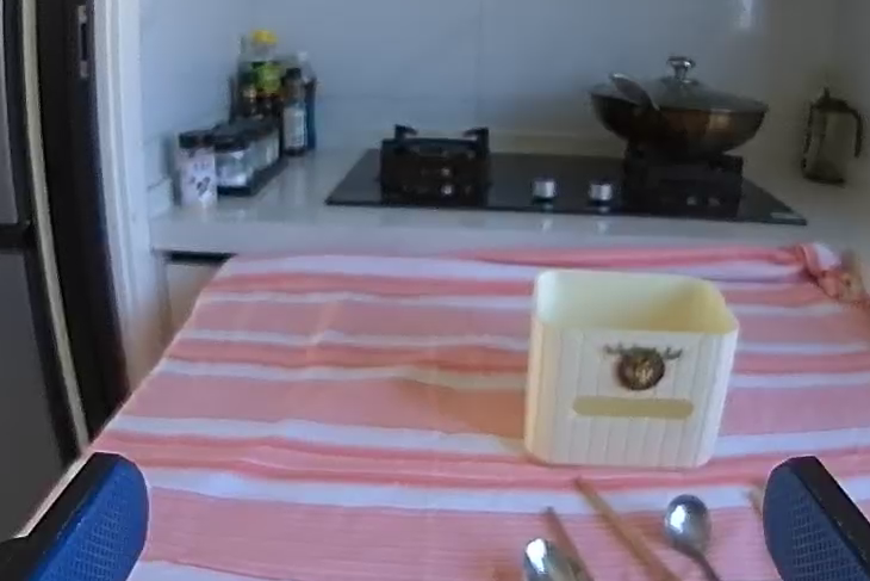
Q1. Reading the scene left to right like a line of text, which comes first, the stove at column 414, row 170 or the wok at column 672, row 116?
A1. the stove

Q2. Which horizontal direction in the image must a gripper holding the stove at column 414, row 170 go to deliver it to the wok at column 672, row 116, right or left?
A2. right

